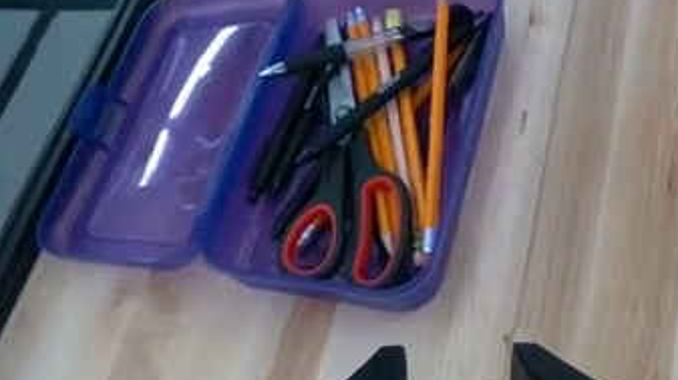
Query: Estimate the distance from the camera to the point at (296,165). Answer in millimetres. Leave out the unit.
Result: 409
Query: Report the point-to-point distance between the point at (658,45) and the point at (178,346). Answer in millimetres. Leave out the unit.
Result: 331
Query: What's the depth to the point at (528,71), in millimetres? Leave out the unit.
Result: 395
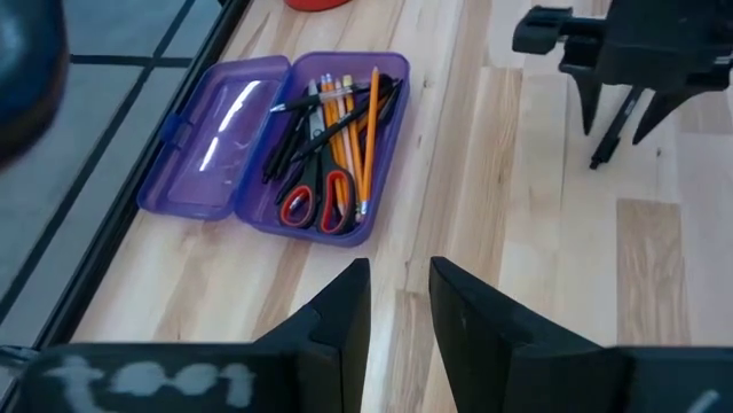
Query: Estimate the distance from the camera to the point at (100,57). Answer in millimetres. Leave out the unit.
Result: 2126
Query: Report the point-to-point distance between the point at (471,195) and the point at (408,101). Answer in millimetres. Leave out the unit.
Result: 135
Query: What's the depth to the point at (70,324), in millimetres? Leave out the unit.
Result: 375
